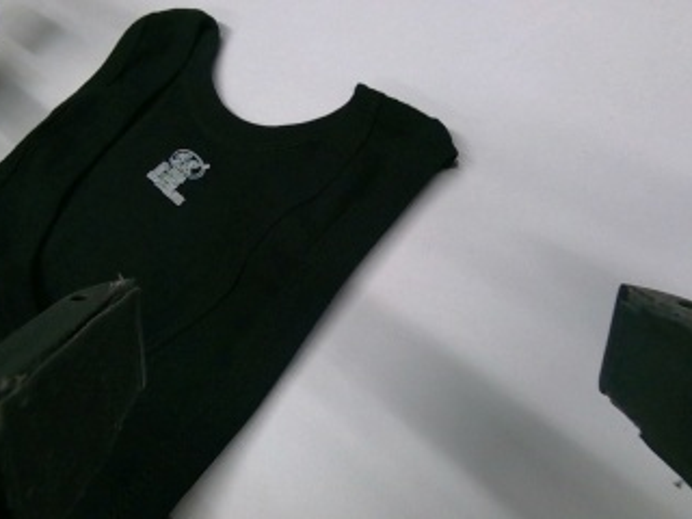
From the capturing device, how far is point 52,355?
63mm

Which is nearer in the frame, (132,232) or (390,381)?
(390,381)

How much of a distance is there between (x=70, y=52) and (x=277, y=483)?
0.286 metres

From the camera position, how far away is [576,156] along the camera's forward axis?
17.0 cm

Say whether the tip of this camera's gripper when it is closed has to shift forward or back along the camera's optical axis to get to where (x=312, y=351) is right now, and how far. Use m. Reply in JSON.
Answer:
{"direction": "forward", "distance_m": 0.050}

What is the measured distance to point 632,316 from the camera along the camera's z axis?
8.5 centimetres

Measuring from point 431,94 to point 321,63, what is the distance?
0.191ft

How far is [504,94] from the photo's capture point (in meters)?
0.190

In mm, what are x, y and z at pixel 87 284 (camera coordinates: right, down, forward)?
(-110, 11, 194)

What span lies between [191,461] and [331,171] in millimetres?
117

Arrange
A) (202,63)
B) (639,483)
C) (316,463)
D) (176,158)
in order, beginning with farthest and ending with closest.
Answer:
(202,63)
(176,158)
(316,463)
(639,483)

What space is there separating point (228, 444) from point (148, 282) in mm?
75

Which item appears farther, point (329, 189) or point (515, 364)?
point (329, 189)

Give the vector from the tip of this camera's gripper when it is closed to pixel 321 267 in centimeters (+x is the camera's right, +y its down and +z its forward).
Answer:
(-1.3, -0.4, 5.8)

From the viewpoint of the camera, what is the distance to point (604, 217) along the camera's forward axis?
0.159 m

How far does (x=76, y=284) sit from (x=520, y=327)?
0.176 metres

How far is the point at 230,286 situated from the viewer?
0.176m

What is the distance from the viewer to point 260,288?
17.3 cm

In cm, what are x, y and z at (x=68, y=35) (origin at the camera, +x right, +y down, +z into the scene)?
(-18.0, -14.5, 29.4)

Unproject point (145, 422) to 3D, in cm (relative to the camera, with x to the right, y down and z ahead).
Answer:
(-7.0, 5.7, 16.1)

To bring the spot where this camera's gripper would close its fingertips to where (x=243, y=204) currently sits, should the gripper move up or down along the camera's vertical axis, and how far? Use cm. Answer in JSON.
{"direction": "up", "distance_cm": 2.9}

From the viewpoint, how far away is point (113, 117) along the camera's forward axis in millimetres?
239

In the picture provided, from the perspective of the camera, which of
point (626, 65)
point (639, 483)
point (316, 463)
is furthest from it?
point (626, 65)

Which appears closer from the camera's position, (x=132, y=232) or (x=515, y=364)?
(x=515, y=364)

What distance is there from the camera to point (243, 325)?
16.8 cm

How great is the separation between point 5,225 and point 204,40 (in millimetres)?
139

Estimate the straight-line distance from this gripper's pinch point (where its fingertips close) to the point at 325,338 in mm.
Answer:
56
